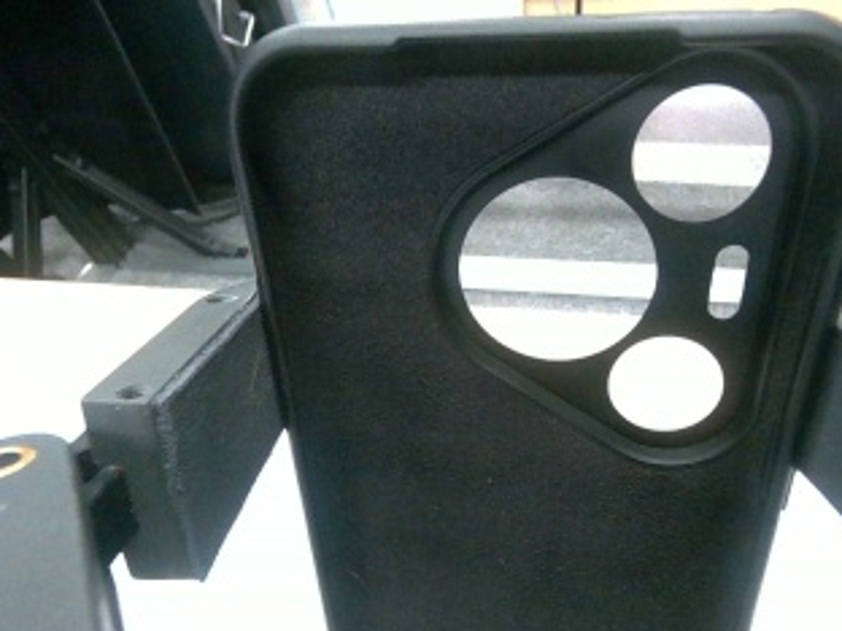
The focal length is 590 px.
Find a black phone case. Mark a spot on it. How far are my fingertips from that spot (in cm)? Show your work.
Where the fingertips would meet: pixel (523, 357), depth ≈ 11.2 cm
Black phone case: pixel (527, 524), depth ≈ 9.6 cm
Ahead = object depth - fingertip depth = 9.6 - 11.2 = -1.6 cm
Right of the fingertips ≈ -0.1 cm
Down from the fingertips ≈ 2.6 cm
Distance = sqrt(ahead^2 + right^2 + down^2) = sqrt((-1.6)^2 + (-0.1)^2 + 2.6^2) = 3.1 cm
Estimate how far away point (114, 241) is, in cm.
139.4
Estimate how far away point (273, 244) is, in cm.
8.2
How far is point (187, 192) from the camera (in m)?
1.325
